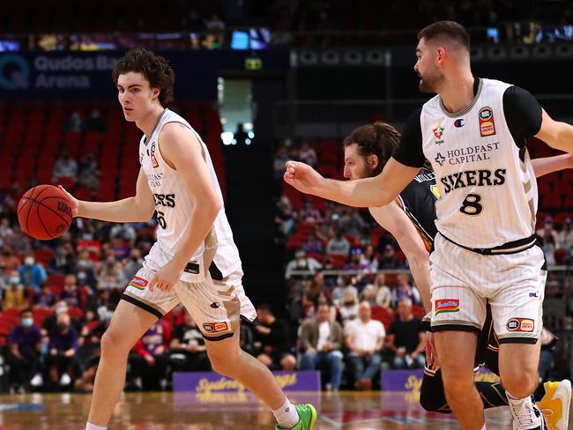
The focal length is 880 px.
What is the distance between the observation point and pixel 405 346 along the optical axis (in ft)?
41.3

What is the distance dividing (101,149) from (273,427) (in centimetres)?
1488

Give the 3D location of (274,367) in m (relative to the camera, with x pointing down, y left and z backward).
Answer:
(2.22, 0.17, -12.69)

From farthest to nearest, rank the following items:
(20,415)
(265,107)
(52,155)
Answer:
(265,107) → (52,155) → (20,415)

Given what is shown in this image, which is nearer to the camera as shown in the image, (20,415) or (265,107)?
(20,415)

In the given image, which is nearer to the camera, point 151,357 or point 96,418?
point 96,418

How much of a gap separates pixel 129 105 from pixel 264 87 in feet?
69.9

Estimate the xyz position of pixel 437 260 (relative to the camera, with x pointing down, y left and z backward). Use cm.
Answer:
(24, -81, -468)

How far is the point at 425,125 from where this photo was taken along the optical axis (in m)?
4.64

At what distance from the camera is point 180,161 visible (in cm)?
516

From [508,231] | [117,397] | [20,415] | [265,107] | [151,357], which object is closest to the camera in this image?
[508,231]

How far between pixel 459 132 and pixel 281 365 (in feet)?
28.3

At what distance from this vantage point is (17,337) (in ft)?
42.3

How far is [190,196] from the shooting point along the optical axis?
537cm

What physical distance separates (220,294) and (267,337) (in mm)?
7353

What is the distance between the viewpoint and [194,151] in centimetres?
519

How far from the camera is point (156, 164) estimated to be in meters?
5.36

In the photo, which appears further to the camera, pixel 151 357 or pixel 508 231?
pixel 151 357

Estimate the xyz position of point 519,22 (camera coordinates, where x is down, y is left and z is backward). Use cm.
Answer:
(-491, -595, -2234)

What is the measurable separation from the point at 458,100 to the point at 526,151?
0.44 m

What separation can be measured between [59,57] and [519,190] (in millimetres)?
18545

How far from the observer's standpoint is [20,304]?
14.4 m

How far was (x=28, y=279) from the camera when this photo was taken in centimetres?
1515
